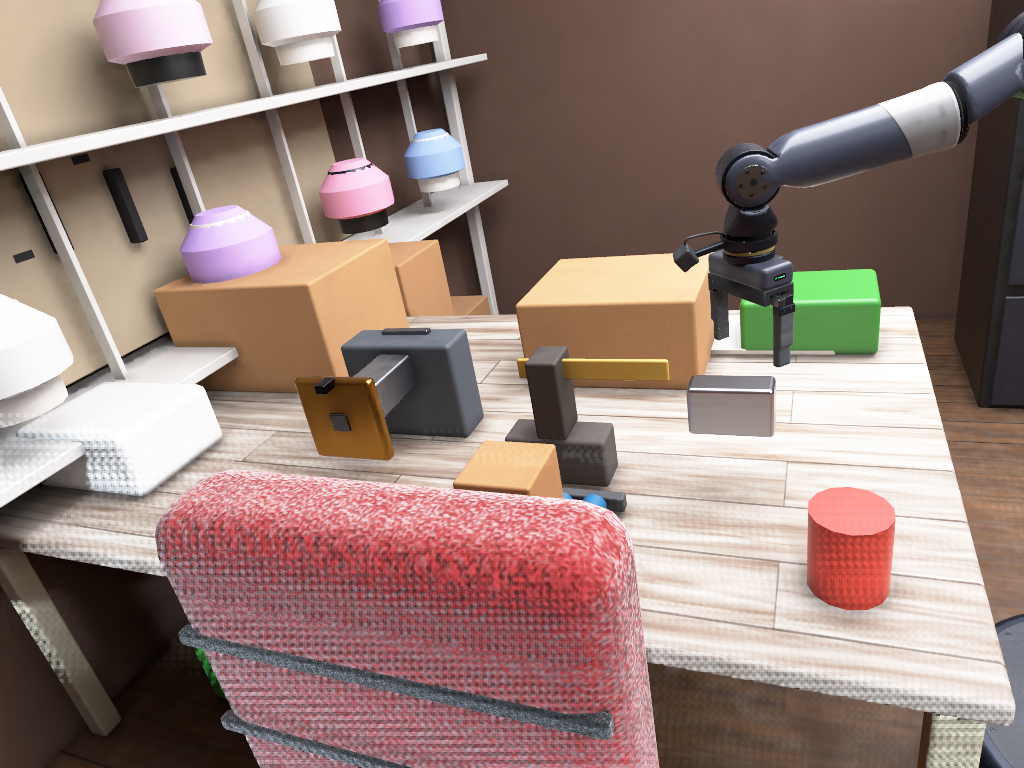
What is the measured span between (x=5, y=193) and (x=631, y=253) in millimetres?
2766

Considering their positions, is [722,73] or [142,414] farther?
[722,73]

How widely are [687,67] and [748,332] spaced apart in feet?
6.695

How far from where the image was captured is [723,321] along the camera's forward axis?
39.51 inches

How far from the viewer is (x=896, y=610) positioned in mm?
966

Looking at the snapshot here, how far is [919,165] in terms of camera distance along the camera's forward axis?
308.0 cm

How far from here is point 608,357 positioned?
165.1 cm

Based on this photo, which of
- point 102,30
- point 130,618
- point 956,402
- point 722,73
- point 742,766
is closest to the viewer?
point 742,766

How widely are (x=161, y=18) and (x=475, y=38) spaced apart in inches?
83.08

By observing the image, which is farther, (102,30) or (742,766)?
(102,30)

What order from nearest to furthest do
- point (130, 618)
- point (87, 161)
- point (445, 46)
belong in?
point (87, 161) → point (130, 618) → point (445, 46)

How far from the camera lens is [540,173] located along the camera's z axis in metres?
3.714

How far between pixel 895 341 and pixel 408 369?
3.724 ft

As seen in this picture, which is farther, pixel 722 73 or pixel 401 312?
pixel 722 73

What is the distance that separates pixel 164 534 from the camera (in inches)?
29.14

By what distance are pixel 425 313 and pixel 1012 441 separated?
2.065 metres

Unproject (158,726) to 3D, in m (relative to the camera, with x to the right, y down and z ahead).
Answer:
(-0.962, 0.932, 1.929)

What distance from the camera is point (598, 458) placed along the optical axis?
1306 millimetres

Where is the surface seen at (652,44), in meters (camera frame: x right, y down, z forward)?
(0.642, -1.552, 3.240)

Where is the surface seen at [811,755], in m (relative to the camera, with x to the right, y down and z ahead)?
(0.655, 0.813, 1.551)

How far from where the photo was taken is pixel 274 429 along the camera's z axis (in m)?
1.801

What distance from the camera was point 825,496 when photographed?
100.4 centimetres

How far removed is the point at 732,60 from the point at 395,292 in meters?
2.036
